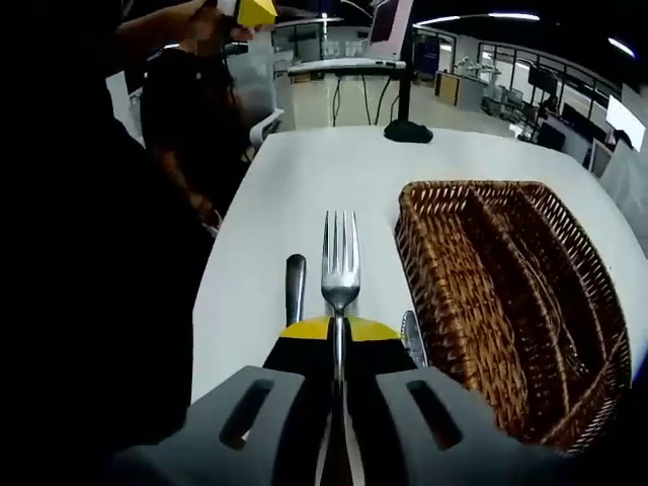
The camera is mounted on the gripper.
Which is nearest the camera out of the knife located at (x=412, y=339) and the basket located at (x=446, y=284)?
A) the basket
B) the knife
A)
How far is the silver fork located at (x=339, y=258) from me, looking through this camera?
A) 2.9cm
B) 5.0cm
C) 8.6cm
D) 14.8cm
D)
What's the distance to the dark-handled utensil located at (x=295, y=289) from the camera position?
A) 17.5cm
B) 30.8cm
A)
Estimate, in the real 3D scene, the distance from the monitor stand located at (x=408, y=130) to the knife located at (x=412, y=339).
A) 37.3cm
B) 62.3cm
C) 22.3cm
A)
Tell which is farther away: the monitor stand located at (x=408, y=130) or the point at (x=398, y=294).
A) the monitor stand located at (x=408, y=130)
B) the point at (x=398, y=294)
A)
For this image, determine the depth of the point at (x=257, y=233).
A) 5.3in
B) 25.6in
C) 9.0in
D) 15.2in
C)
